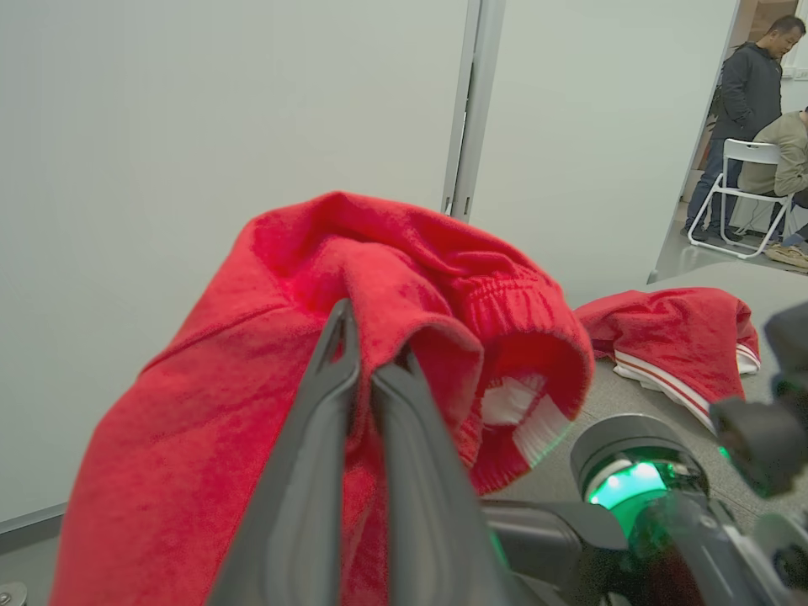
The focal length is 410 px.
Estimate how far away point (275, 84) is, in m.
0.54
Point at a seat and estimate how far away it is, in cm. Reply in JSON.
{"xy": [741, 150], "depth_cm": 229.2}
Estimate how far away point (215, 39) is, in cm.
48.5
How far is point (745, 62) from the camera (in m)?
2.29
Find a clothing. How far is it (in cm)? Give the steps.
Position in the image: (752, 72)
Endpoints: (743, 139), (758, 46)
Apparent size = √((758 - 743)² + (139 - 46)²) = 94 px
Actual size ≈ 53.2 cm
Depth = focal length × actual size / apparent size = 410 × 53.2 / 94 = 232.0 cm
